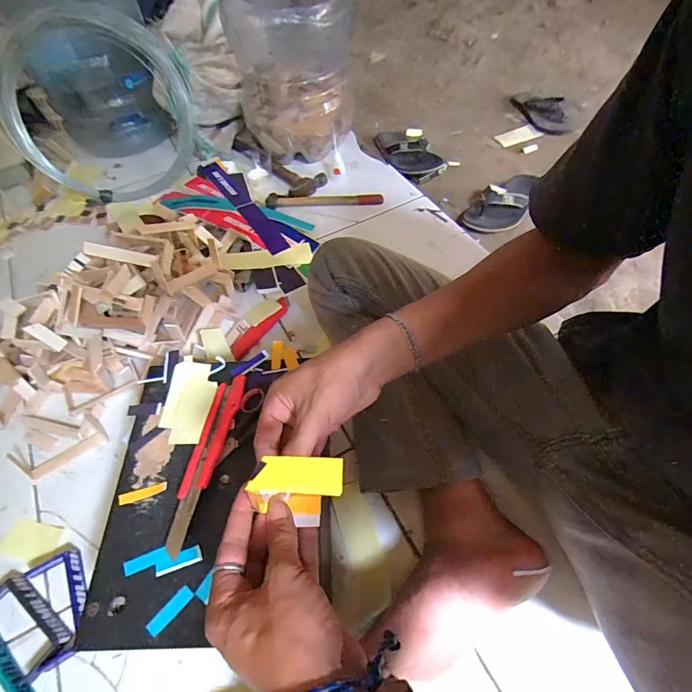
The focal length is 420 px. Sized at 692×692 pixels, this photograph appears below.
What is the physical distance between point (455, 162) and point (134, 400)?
38.62 inches

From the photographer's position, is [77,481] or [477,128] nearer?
[77,481]

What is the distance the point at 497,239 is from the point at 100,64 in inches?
34.20

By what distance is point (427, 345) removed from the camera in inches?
14.73

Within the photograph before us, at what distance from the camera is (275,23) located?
30.82 inches

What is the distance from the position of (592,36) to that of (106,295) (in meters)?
2.024

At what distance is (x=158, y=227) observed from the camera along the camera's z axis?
0.699 metres

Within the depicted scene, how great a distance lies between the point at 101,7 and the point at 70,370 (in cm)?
59.2

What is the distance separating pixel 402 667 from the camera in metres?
0.387

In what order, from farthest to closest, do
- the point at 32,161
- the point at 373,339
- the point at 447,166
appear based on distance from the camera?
1. the point at 447,166
2. the point at 32,161
3. the point at 373,339

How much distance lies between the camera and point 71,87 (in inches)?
31.72

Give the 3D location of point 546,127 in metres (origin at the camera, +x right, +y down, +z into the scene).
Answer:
(0.611, -0.665, 1.268)

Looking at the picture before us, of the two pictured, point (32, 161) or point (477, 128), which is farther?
point (477, 128)

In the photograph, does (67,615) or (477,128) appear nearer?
(67,615)

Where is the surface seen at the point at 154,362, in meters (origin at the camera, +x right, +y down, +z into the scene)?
(-0.280, 0.025, 0.609)

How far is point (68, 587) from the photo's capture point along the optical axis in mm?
483

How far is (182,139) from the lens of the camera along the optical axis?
89.3 centimetres

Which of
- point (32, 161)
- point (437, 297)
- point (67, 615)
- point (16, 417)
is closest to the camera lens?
point (437, 297)

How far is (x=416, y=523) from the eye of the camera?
508mm

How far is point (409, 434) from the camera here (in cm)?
52.1

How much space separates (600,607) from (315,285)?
0.463 metres

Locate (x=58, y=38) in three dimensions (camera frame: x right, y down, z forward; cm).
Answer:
(-49.7, -53.1, 71.9)

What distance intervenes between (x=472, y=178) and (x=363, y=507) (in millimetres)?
968
